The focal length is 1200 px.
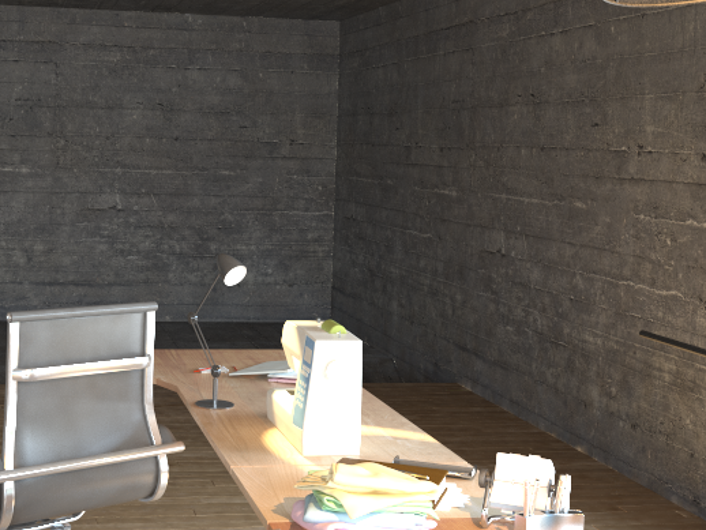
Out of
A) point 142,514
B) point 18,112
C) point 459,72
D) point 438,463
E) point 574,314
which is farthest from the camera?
point 18,112

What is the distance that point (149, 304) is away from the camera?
3152 millimetres

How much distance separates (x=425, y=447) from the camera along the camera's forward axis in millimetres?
2917

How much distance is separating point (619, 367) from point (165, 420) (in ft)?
7.40

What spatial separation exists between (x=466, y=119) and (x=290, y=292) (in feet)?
11.0

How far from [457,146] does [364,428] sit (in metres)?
4.74

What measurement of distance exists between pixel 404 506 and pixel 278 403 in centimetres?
86

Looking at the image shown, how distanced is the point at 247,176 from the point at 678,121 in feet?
17.9

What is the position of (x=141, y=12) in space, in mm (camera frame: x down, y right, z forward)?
(-2096, -1755, 9773)

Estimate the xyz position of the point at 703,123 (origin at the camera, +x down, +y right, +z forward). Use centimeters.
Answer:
(-58, 141, 503)

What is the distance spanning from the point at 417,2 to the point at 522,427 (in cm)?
325

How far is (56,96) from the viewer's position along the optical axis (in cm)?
965

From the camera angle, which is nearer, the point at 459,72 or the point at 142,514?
the point at 142,514

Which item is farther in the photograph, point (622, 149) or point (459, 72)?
point (459, 72)

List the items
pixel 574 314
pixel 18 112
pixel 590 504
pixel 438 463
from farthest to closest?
1. pixel 18 112
2. pixel 574 314
3. pixel 590 504
4. pixel 438 463

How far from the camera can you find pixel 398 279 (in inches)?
344

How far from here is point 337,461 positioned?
275 cm

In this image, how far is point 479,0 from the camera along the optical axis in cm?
728

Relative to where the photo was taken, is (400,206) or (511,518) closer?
(511,518)

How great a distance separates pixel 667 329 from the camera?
17.4 ft

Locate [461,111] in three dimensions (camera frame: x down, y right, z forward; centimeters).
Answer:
(-96, 67, 756)

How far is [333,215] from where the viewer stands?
10.4 meters

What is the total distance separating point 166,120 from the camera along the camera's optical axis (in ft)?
32.6
